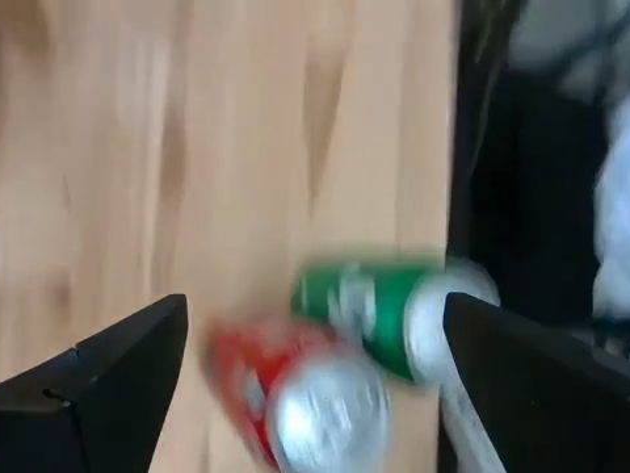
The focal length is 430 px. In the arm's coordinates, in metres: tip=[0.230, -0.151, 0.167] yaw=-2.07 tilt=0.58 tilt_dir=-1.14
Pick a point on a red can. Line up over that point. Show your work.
Red can: at (298, 386)
Where the gripper would land: (198, 297)
Error right in the picture ≈ 0.019 m
Error up in the picture ≈ -0.032 m
Picture right, in the arm's axes = (cos(yaw), sin(yaw)) = (cos(-2.07), sin(-2.07)) = (-0.479, -0.878)
Picture up, in the arm's axes = (-sin(yaw), cos(yaw)) = (0.878, -0.479)
Move = error right · picture right + error up · picture up = 0.019 · (-0.479, -0.878) + (-0.032) · (0.878, -0.479) = (-0.037, -0.001) m
Target = tip + move = (0.230, -0.151) + (-0.037, -0.001) = (0.193, -0.152) m
Distance to move = √((-0.037)² + (-0.001)²) = 0.037 m
Lined up to begin with (within 0.02 m)? 0.037 ≥ 0.02, so no
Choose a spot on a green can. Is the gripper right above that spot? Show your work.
Green can: at (385, 322)
Where the gripper would land: (198, 297)
Error right in the picture ≈ 0.067 m
Error up in the picture ≈ -0.010 m
Picture right, in the arm's axes = (cos(yaw), sin(yaw)) = (cos(-2.07), sin(-2.07)) = (-0.479, -0.878)
Picture up, in the arm's axes = (-sin(yaw), cos(yaw)) = (0.878, -0.479)
Move = error right · picture right + error up · picture up = 0.067 · (-0.479, -0.878) + (-0.010) · (0.878, -0.479) = (-0.041, -0.054) m
Target = tip + move = (0.230, -0.151) + (-0.041, -0.054) = (0.189, -0.205) m
Distance to move = √((-0.041)² + (-0.054)²) = 0.068 m
Lined up (within 0.02 m)? 0.068 ≥ 0.02, so no
